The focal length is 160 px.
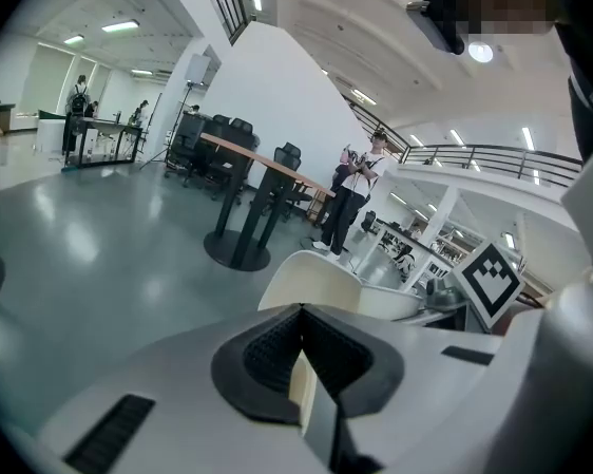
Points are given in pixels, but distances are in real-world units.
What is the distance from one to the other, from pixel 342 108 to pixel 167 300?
12.590 feet

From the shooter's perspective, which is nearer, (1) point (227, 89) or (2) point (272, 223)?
(2) point (272, 223)

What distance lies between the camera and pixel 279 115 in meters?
2.54

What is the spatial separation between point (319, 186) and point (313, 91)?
307.1 cm

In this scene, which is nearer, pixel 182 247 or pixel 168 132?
pixel 182 247

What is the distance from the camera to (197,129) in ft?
6.45

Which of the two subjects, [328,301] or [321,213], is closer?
[328,301]

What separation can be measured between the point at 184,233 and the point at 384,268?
3.16 meters

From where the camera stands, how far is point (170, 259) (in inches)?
33.09

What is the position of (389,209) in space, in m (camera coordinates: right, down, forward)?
(4.366, -1.253, 6.726)

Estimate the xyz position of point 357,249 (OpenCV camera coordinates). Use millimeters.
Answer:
(1214, 261, 3068)

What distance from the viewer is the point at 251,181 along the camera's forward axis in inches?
121.67

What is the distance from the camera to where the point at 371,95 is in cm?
507.2

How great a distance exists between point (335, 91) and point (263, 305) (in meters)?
3.80

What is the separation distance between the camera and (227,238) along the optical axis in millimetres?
1325

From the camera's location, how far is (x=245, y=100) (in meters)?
2.37

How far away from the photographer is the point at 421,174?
3.55 m

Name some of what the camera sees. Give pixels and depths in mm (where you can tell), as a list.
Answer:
- lid (313, 281): 304 mm
- person (357, 188)
